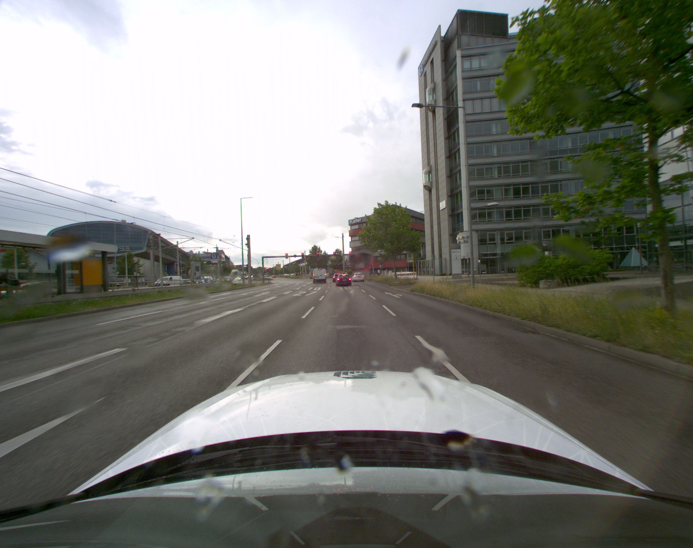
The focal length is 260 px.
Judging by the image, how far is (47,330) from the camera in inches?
305

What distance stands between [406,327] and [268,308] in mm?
7162

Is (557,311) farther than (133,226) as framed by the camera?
No

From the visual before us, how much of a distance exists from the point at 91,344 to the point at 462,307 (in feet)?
39.1

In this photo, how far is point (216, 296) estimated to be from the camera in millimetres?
19295

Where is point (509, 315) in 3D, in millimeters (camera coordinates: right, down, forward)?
(4955, 1344, 8122)

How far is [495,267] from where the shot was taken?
47965 mm

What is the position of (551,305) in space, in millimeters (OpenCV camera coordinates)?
(6004, 992, 7768)

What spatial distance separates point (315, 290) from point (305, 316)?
46.0ft

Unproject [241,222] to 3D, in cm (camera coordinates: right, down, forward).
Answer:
(-1397, -628, 3298)

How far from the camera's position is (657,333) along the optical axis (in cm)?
477

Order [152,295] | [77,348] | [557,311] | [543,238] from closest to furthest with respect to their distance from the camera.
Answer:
[77,348] < [557,311] < [152,295] < [543,238]

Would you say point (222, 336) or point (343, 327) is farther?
point (343, 327)

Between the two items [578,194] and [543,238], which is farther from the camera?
[543,238]

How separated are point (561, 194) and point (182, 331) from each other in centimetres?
1060

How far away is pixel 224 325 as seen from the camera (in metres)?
7.86

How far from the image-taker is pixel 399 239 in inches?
1184

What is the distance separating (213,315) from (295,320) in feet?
11.4

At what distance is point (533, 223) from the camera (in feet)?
132

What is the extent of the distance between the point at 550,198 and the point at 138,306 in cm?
1793

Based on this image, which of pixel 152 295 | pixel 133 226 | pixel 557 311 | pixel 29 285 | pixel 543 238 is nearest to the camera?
pixel 557 311

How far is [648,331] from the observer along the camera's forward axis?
4914 millimetres

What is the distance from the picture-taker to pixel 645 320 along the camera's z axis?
17.6 feet
